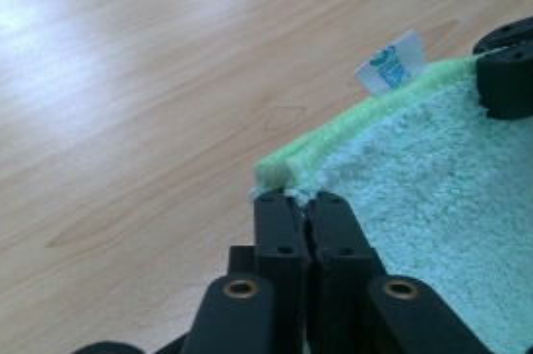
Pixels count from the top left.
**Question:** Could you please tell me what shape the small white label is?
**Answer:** Roughly rectangular

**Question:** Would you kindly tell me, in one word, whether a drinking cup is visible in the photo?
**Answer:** No

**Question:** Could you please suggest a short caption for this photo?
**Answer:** Black gripper holding a teal cloth

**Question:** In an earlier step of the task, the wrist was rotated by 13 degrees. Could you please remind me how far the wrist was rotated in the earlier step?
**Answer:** The wrist was rotated by 13 degrees.

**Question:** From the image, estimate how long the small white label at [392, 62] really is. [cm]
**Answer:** 2.1 cm.

